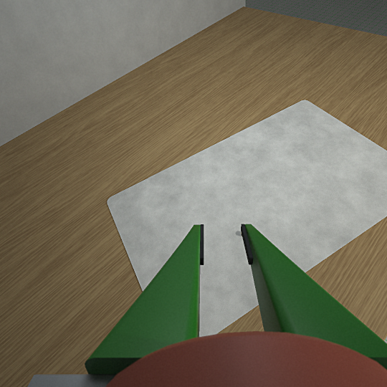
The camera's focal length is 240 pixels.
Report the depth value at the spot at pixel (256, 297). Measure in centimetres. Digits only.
38.7
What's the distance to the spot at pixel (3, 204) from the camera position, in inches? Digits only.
23.1
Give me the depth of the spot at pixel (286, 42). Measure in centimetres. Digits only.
84.0
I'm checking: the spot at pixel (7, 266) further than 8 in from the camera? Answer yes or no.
yes
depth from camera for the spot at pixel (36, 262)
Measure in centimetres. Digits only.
48.6
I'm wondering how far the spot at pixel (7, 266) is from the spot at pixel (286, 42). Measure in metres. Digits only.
1.038
